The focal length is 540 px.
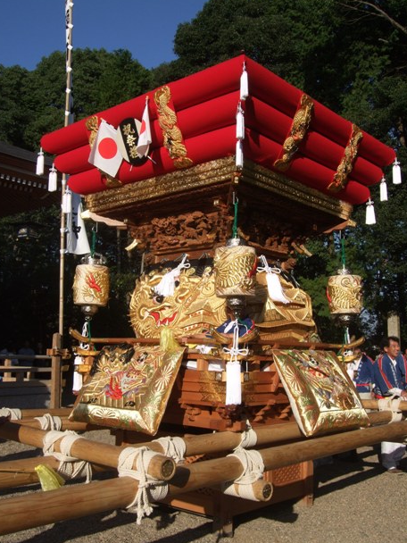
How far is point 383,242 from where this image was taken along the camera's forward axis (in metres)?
14.9

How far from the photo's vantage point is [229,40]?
802 inches

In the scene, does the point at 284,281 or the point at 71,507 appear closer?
the point at 71,507

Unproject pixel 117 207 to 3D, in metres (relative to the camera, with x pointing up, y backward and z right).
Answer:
(0.61, -5.17, -0.82)

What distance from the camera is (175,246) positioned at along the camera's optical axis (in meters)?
5.20

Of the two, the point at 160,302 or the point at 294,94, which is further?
the point at 160,302

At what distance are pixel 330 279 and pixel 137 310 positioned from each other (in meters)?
1.92

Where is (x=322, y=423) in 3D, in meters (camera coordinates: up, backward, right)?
(-1.13, -4.01, 0.88)

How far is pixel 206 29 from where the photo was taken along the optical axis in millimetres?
21031

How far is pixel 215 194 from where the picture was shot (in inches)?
178

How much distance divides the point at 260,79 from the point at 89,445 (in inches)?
106

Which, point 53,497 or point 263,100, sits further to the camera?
point 263,100

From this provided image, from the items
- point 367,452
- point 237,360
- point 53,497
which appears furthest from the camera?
point 367,452

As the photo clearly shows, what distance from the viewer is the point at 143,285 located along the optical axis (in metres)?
5.24

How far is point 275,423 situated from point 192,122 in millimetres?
2485

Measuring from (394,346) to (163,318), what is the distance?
10.4 ft

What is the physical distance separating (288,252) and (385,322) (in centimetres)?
1469

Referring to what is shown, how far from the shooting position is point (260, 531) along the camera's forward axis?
4.06m

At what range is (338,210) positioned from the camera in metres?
5.34

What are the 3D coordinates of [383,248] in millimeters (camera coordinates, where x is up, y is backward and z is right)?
(633, -15034, 4999)

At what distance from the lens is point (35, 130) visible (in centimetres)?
2324

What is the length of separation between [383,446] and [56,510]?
4.81m

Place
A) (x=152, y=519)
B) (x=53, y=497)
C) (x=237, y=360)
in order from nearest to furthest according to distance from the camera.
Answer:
(x=53, y=497) → (x=237, y=360) → (x=152, y=519)
